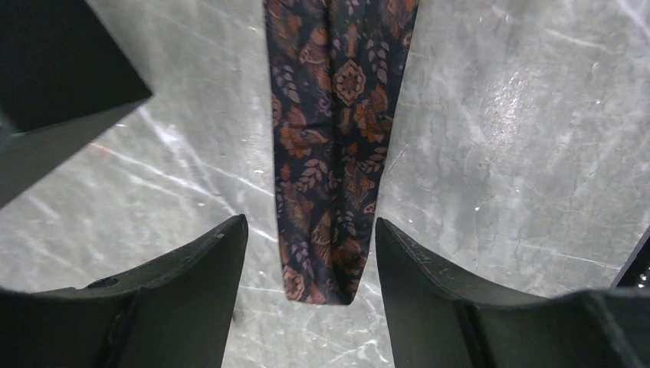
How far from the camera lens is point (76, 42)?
0.511ft

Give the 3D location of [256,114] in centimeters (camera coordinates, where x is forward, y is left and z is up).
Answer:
(18.0, 3.7, 3.9)

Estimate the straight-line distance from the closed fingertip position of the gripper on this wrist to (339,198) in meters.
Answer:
0.036

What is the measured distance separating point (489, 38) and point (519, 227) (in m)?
0.099

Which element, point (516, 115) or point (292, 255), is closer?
point (516, 115)

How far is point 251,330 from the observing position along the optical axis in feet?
0.844

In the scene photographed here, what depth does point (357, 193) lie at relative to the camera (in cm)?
18.0

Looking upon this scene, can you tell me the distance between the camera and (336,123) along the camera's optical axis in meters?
0.167

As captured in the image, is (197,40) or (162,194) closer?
(197,40)

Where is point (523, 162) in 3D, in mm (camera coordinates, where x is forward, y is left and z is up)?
(162, -99, 12)

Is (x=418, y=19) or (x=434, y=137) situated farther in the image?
(x=434, y=137)

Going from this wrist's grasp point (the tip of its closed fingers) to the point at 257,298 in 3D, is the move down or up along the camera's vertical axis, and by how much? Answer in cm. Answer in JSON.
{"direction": "down", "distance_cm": 6.5}

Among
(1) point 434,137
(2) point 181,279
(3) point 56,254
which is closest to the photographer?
(2) point 181,279

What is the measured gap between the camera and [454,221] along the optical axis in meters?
0.184

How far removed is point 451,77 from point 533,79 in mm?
35

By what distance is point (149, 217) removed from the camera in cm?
22.8

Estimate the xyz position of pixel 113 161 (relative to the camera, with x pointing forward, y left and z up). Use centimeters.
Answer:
(21.4, 13.7, 1.6)

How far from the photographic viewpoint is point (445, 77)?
0.501ft

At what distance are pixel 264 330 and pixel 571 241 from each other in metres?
0.212

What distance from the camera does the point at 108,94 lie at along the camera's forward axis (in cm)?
16.1

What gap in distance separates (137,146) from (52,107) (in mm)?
71

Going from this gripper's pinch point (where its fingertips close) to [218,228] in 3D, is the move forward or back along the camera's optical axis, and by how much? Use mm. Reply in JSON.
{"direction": "back", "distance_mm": 24}

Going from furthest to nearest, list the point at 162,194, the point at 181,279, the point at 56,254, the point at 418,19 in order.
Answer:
the point at 56,254
the point at 162,194
the point at 418,19
the point at 181,279

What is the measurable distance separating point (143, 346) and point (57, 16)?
0.547ft

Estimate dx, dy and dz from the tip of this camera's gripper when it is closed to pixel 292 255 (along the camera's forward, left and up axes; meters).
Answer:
(0.036, 0.012, -0.021)

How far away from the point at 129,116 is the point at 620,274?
29.3 cm

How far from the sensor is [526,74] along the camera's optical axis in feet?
0.478
